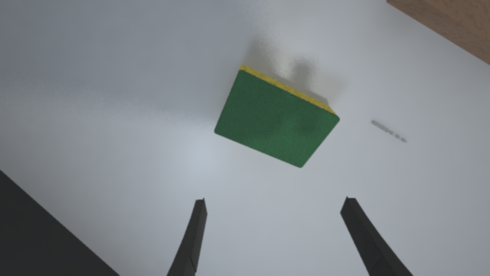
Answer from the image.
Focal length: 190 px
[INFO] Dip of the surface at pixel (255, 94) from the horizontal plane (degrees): 0
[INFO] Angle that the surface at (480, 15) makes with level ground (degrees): 42
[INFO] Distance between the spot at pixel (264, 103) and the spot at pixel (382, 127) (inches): 5.4
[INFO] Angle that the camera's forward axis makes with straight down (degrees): 31
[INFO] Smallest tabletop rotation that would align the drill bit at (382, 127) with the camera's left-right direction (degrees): 28
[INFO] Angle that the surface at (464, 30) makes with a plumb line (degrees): 2
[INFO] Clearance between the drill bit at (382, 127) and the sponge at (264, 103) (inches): 2.0
